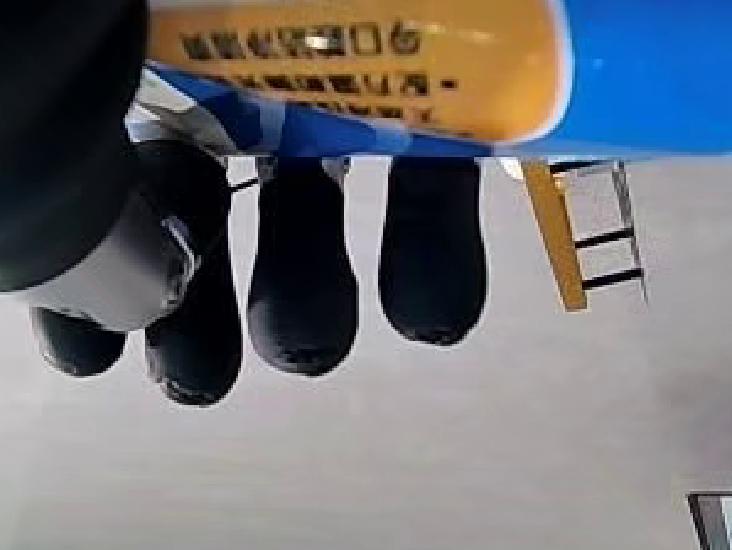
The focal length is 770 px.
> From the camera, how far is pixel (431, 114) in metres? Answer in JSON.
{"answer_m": 0.080}
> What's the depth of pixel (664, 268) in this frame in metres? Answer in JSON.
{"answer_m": 0.683}
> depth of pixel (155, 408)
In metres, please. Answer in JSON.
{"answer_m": 0.741}
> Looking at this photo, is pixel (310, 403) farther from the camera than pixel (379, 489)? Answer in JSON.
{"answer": false}
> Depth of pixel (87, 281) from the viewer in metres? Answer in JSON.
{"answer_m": 0.088}
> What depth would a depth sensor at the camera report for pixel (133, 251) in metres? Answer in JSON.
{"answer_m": 0.092}
